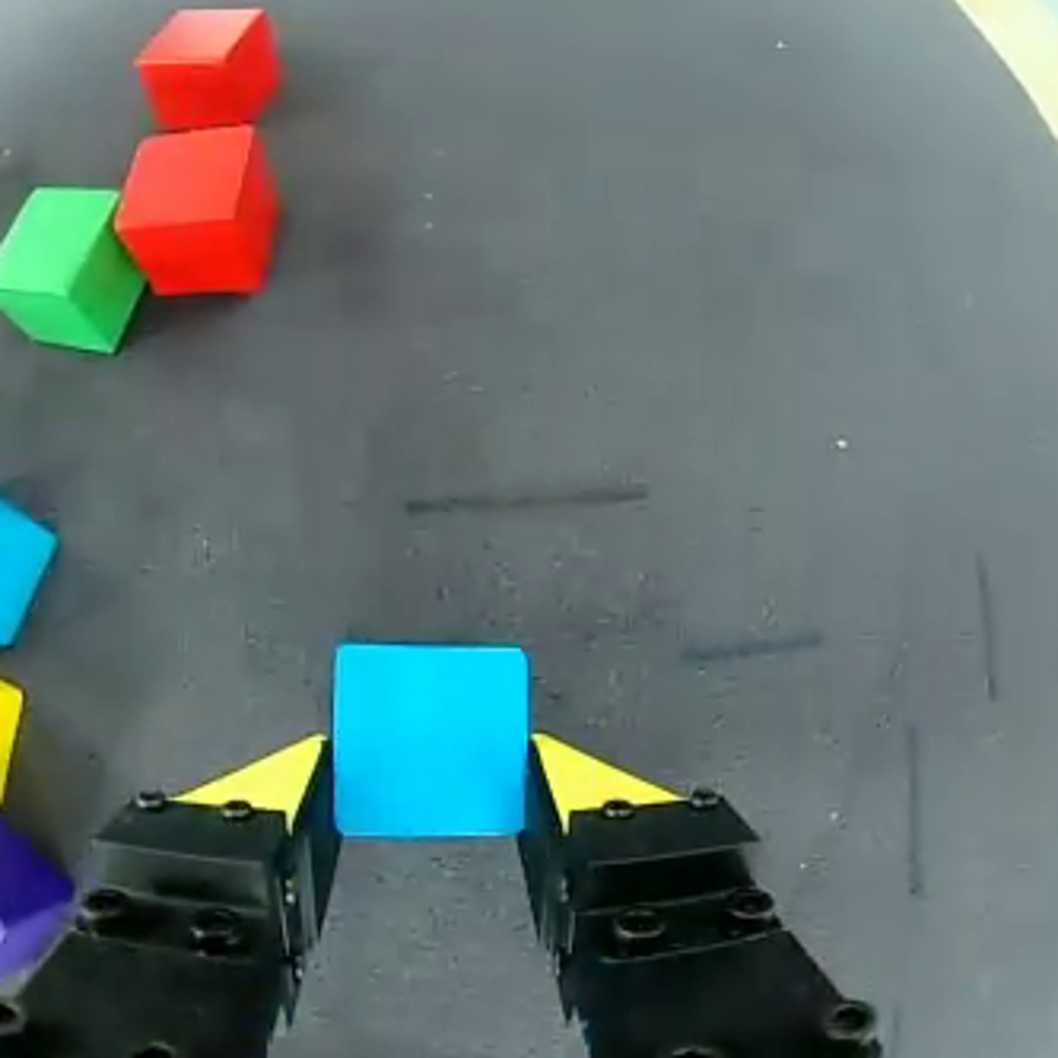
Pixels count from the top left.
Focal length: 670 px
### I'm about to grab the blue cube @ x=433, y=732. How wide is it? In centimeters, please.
It's about 2.9cm across.

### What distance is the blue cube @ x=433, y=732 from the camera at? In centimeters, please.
Its depth is about 9.6cm.

